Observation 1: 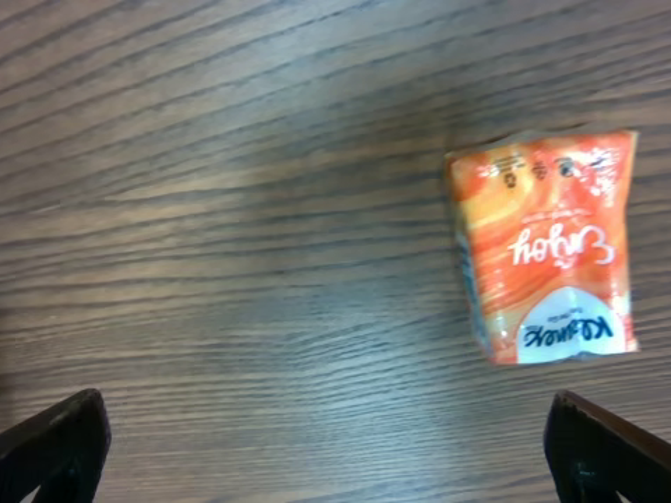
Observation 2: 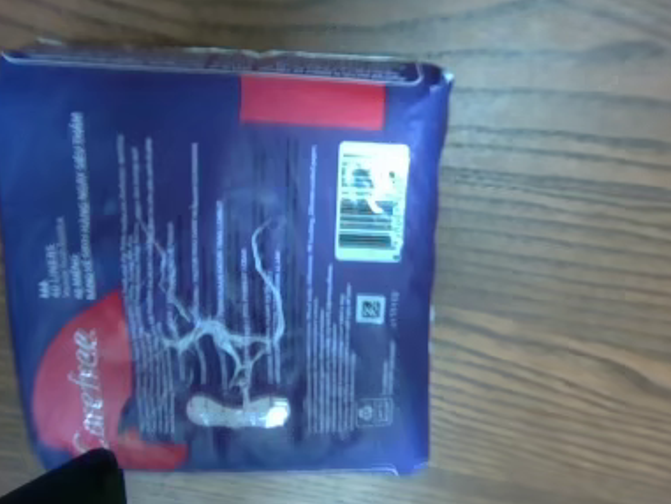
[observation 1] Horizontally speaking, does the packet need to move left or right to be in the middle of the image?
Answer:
left
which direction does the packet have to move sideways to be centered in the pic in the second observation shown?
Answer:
right
